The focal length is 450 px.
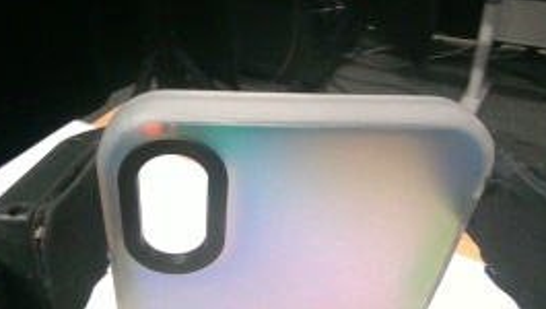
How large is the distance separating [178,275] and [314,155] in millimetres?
35

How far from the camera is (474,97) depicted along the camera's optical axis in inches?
63.99

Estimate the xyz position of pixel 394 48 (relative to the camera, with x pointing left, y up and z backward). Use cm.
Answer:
(-54.9, 48.4, -204.8)

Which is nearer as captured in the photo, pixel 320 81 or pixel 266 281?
pixel 266 281

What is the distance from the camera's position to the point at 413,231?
0.084 metres

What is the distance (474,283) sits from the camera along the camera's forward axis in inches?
14.48

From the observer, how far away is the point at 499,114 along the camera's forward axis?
1.627 m

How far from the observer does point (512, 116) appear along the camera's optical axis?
63.30 inches

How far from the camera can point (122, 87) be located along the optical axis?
5.091ft

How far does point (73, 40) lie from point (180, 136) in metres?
1.422

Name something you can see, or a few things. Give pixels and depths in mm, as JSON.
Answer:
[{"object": "frosted case", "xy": [324, 293], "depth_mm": 91}]

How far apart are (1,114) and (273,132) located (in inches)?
52.00

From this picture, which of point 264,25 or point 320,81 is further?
point 320,81

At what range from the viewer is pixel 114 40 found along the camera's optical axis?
1.458m

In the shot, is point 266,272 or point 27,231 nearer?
point 27,231

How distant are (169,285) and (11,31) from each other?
128.4cm

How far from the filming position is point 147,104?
6.9cm

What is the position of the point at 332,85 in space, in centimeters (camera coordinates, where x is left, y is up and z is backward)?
(-24.1, 28.4, -184.2)
